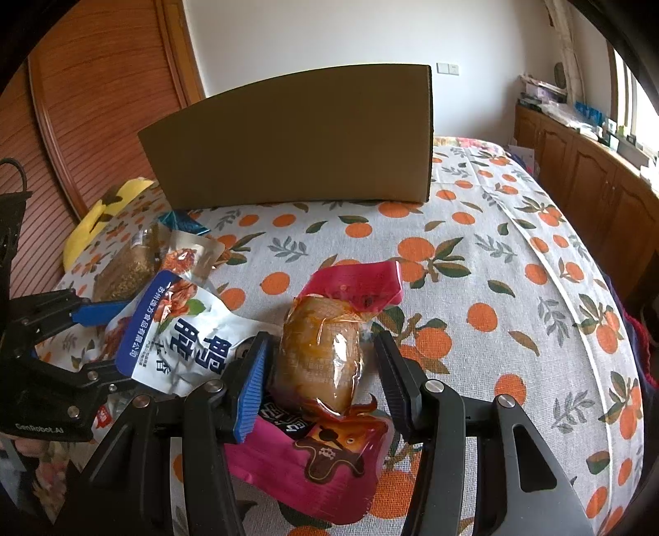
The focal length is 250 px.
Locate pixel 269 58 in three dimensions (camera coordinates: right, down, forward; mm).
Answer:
(-395, -1604, 1363)

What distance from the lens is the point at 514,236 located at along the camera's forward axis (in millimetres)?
161

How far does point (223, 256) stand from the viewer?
198 mm

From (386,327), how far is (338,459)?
7.6cm

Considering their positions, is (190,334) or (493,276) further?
(493,276)

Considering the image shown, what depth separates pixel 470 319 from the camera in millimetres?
123

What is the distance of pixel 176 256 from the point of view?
150 mm

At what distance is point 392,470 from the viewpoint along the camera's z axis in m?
0.079

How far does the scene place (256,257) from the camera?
0.626ft

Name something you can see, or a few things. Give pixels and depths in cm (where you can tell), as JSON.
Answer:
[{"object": "magenta pouch", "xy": [321, 466], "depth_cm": 6.8}, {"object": "yellow cushion", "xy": [103, 210]}, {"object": "orange-print cloth", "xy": [514, 289], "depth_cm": 13.0}, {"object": "large cardboard box", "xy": [296, 140], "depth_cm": 18.9}]

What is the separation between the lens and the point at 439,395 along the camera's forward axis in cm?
6.9

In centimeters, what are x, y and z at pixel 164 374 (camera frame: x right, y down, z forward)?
(-8.2, 5.3, 10.7)

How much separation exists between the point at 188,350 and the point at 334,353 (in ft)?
0.240

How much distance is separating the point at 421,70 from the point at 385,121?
51 millimetres

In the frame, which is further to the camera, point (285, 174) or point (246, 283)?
point (285, 174)

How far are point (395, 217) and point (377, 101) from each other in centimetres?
9.4

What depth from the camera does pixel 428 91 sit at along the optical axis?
0.135 meters

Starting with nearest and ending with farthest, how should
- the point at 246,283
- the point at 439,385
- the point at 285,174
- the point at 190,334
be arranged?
1. the point at 439,385
2. the point at 190,334
3. the point at 246,283
4. the point at 285,174
